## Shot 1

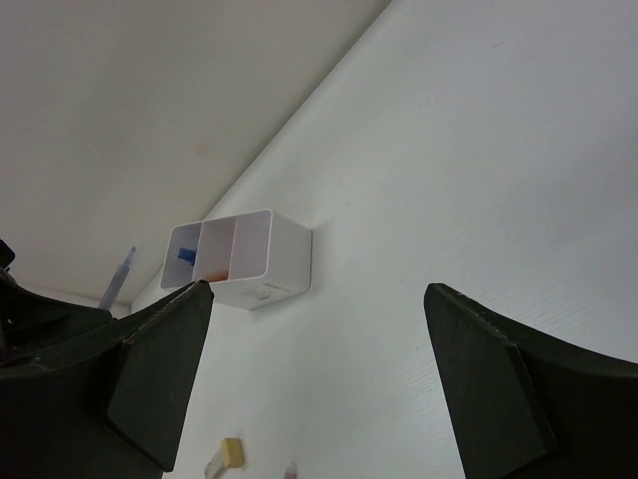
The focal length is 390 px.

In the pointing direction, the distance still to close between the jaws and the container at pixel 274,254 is 21 cm.
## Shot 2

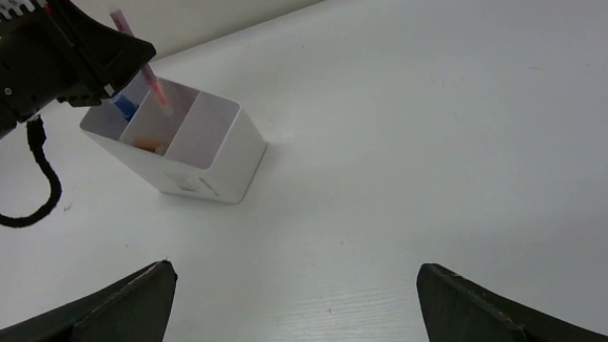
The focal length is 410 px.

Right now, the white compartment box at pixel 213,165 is 30 cm from the gripper tips.
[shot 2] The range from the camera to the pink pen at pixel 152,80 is 46 cm.
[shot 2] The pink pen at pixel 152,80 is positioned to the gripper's left.
